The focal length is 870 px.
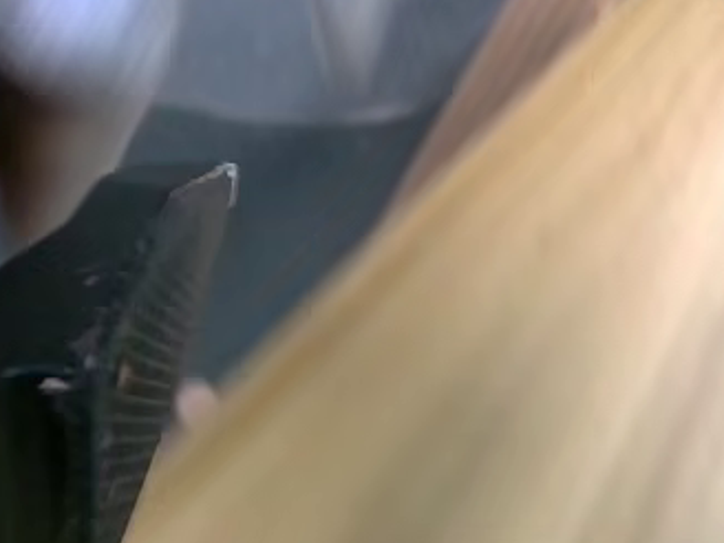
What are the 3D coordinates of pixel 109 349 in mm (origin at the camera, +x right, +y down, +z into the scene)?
(-19, 6, 67)

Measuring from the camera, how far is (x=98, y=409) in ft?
0.218

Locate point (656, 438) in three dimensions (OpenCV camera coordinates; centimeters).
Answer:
(8.1, 4.6, 23.7)

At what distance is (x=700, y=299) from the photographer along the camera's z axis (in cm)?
27.0

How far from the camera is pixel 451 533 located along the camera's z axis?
0.685 ft

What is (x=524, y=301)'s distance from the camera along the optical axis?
250 mm

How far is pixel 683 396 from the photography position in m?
0.246

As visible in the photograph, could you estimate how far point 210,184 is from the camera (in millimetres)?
96

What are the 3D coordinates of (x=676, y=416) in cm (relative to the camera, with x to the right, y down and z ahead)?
(8.9, 4.1, 24.3)

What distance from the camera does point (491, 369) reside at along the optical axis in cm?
23.5

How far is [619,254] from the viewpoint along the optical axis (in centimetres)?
27.2

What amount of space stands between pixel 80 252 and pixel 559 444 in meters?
0.178

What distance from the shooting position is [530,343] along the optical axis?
24.3cm
